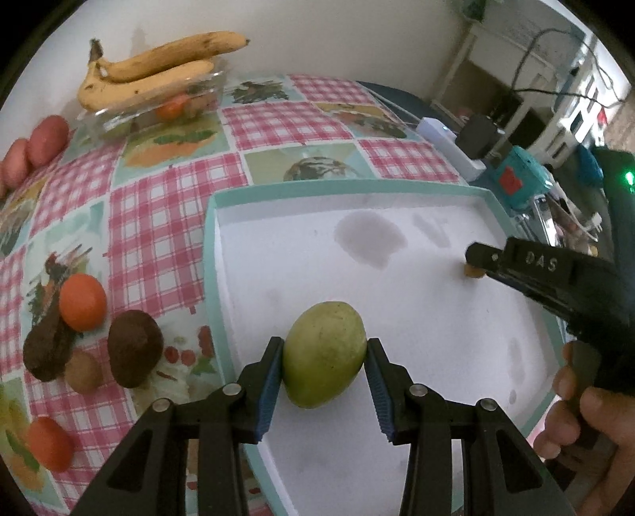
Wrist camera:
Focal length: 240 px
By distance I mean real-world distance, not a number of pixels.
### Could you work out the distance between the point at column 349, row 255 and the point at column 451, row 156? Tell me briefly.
Just about 0.25 m.

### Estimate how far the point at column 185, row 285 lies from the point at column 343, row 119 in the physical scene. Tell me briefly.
About 0.26 m.

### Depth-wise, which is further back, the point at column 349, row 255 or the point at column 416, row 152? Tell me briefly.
The more distant is the point at column 416, row 152.

